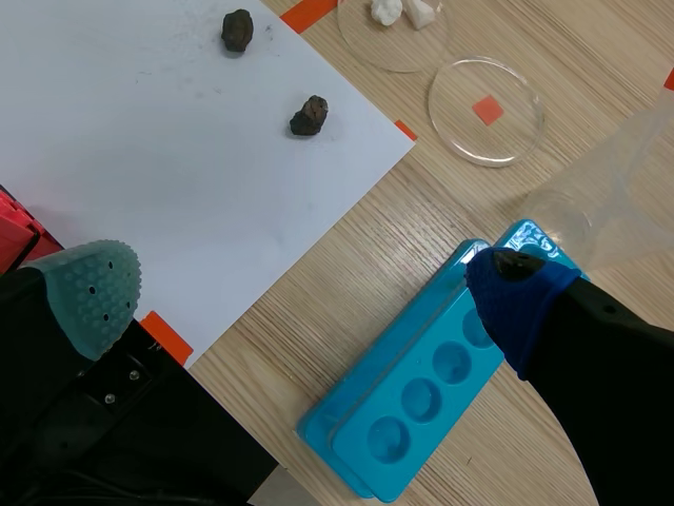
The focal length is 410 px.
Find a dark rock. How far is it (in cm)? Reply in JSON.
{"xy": [308, 121], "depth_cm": 27.0}
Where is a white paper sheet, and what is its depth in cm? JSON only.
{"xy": [145, 137], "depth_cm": 26.4}
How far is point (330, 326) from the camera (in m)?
0.261
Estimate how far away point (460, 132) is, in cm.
31.1
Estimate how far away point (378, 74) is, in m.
0.309
